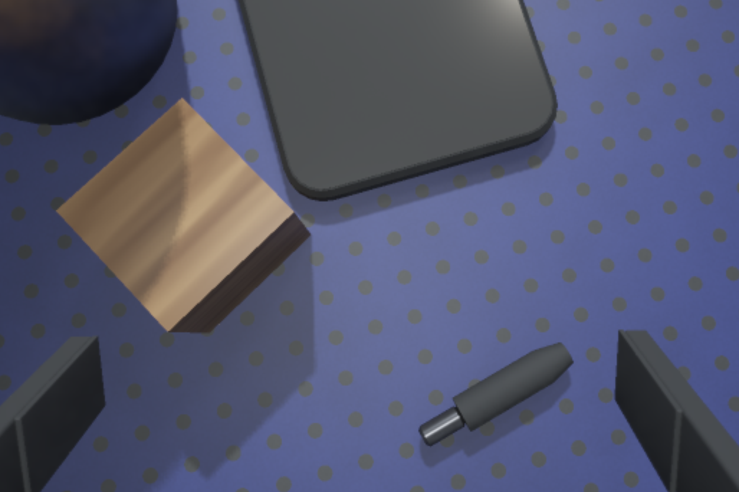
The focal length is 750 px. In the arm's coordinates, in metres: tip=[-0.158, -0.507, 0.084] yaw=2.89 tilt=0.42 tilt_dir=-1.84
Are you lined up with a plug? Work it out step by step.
Plug: pixel (499, 392)
Spot straight below the gripper: (369, 359)
Error right in the image ≈ 0.032 m
Error up in the image ≈ -0.008 m
Image right, in the arm's axes = (cos(yaw), sin(yaw)) = (cos(2.89), sin(2.89)) = (-0.969, 0.249)
Image up, in the arm's axes = (-sin(yaw), cos(yaw)) = (-0.249, -0.969)
Move = error right × image right + error up × image up = 0.032 × (-0.969, 0.249) + (-0.008) × (-0.249, -0.969) = (-0.029, 0.016) m
New position = tip + move = (-0.158, -0.507) + (-0.029, 0.016) = (-0.187, -0.491) m
Length of the move = √((-0.029)² + 0.016²) = 0.033 m
Lined up (within 0.02 m)? 0.033 ≥ 0.02, so no
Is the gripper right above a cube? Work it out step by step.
Cube: pixel (184, 222)
Spot straight below the gripper: (369, 359)
Error right in the image ≈ -0.039 m
Error up in the image ≈ 0.029 m
Image right, in the arm's axes = (cos(yaw), sin(yaw)) = (cos(2.89), sin(2.89)) = (-0.969, 0.249)
Image up, in the arm's axes = (-sin(yaw), cos(yaw)) = (-0.249, -0.969)
Move = error right × image right + error up × image up = -0.039 × (-0.969, 0.249) + 0.029 × (-0.249, -0.969) = (0.031, -0.038) m
New position = tip + move = (-0.158, -0.507) + (0.031, -0.038) = (-0.127, -0.545) m
Length of the move = √(0.031² + (-0.038)²) = 0.049 m
Lined up (within 0.02 m)? 0.049 ≥ 0.02, so no
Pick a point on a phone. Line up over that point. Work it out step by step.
Phone: pixel (378, 12)
Spot straight below the gripper: (369, 359)
Error right in the image ≈ 0.003 m
Error up in the image ≈ 0.090 m
Image right, in the arm's axes = (cos(yaw), sin(yaw)) = (cos(2.89), sin(2.89)) = (-0.969, 0.249)
Image up, in the arm's axes = (-sin(yaw), cos(yaw)) = (-0.249, -0.969)
Move = error right × image right + error up × image up = 0.003 × (-0.969, 0.249) + 0.090 × (-0.249, -0.969) = (-0.025, -0.086) m
New position = tip + move = (-0.158, -0.507) + (-0.025, -0.086) = (-0.183, -0.593) m
Length of the move = √((-0.025)² + (-0.086)²) = 0.090 m
Already lined up (within 0.02 m)? 0.090 ≥ 0.02, so no
